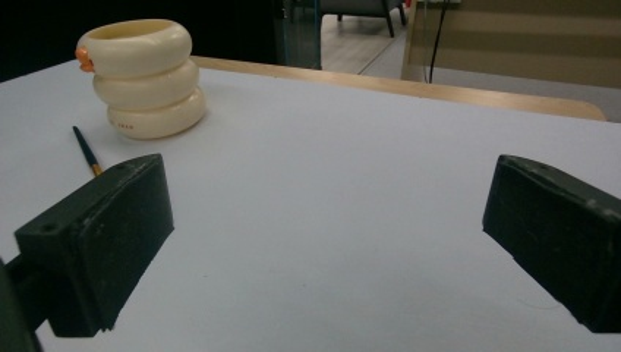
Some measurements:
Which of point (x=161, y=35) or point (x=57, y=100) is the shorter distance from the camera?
Point (x=161, y=35)
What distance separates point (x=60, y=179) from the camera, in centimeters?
Approximately 28.5cm
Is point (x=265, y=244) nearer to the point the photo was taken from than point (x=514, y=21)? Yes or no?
Yes
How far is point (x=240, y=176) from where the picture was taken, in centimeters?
Approximately 27.6cm
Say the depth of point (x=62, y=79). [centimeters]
Approximately 51.7cm
